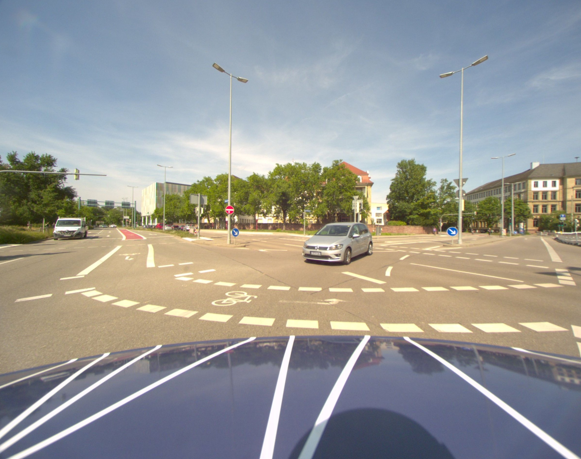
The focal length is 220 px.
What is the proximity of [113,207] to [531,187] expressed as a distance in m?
129

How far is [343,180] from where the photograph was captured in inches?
2113

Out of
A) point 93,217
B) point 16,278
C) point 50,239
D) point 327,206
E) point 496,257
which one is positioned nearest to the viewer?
point 16,278

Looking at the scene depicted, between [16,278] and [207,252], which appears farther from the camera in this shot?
[207,252]

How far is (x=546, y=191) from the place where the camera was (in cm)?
7422

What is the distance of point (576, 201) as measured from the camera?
7033 cm

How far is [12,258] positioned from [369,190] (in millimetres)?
70660

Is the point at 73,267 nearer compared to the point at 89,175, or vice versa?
the point at 73,267

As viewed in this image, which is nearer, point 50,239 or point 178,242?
point 178,242

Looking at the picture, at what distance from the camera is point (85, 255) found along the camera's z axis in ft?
40.9

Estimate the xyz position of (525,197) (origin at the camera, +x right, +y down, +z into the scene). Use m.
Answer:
(81.76, -11.23, 75.97)

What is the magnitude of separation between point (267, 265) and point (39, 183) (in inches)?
2858

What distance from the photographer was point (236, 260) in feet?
33.5

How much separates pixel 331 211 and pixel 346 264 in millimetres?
61453

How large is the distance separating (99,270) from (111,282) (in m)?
2.31

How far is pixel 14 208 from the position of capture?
1843 inches

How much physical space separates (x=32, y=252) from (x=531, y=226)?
381 ft

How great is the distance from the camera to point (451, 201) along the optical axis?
189ft

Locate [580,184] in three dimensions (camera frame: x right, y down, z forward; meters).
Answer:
(92.85, -14.36, 69.72)

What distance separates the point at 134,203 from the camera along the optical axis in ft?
195

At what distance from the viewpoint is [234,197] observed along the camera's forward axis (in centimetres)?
6345

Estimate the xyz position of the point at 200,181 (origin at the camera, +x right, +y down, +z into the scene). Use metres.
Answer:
(-30.76, -16.52, 76.42)

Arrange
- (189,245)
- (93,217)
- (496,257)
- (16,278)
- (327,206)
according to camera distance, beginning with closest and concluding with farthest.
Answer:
(16,278)
(496,257)
(189,245)
(327,206)
(93,217)
